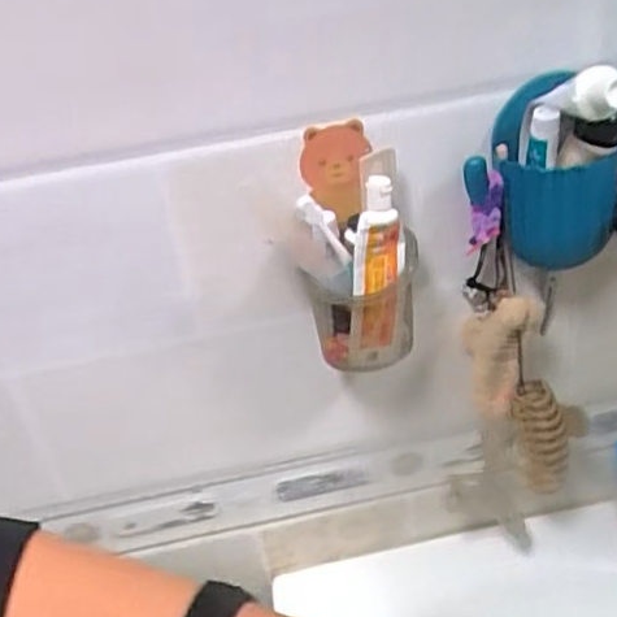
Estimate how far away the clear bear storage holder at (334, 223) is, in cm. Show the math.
Opposite edges: (346, 121), (370, 372)
True size ≈ 17.8 cm
Size in the image = √((370 − 346)² + (372 − 121)²) = 252 px
Focal length ≈ 800 px
Depth = focal length × true size / size in the image = 800 × 17.8 / 252 = 56.5 cm
